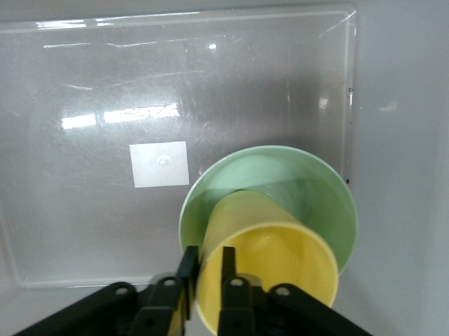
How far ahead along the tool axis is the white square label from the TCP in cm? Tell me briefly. Something like 6.0 centimeters.
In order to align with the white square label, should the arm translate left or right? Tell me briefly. That's left.
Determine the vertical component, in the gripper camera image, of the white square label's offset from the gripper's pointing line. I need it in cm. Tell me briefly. The white square label is 6.3 centimeters up.
